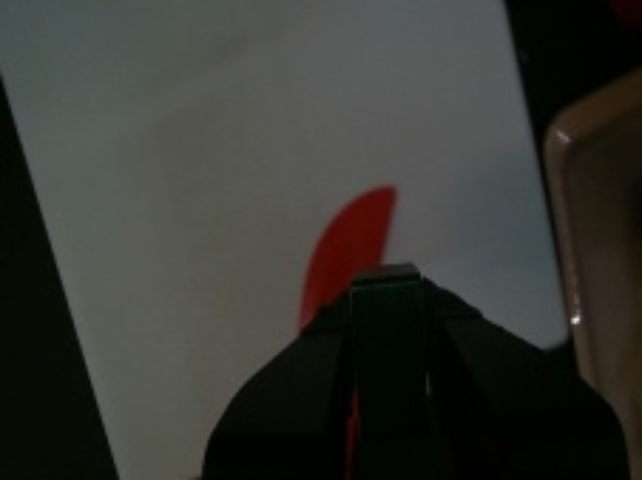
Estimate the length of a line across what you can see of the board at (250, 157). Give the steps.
Actual size ~ 28.3 cm
Edges: (40, 203), (523, 99)
Apparent size = sqrt((523 - 40)**2 + (203 - 99)**2) = 494 px
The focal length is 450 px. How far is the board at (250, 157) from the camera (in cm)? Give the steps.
Depth = focal length * actual size / apparent size = 450 * 28.3 / 494 = 25.8 cm
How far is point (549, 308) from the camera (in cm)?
24.5
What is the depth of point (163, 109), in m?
0.253
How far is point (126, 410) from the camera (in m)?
0.270
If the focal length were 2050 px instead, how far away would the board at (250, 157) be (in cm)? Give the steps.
Depth = focal length * actual size / apparent size = 2050 * 28.3 / 494 = 117.4 cm
